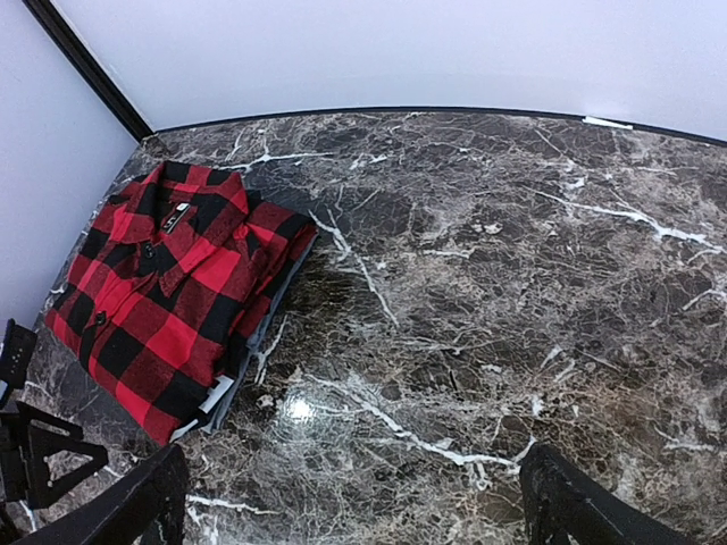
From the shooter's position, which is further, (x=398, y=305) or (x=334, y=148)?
(x=334, y=148)

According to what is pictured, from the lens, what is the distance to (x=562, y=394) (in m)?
0.255

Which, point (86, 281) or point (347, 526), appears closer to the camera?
point (347, 526)

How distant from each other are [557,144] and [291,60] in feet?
1.168

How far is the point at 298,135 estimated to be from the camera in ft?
1.630

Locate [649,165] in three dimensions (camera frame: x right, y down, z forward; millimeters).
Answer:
(316, -116, 322)

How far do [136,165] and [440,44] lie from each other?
1.803ft

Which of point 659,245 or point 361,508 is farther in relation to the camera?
point 659,245

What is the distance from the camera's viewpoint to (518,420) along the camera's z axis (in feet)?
0.842

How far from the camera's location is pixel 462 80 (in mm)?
423

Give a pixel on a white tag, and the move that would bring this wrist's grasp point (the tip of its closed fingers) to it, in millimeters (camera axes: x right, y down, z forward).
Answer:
[212,397], offset (-112, 47, 191)

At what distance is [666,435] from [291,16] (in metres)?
0.577

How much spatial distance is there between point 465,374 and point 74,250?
2.122 ft

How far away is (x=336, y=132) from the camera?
47.7cm

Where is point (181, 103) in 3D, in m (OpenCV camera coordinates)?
(-0.309, -0.305, 0.608)

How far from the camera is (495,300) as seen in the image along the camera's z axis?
30.8 cm

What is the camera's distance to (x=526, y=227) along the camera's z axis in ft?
1.091

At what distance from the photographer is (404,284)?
13.45 inches
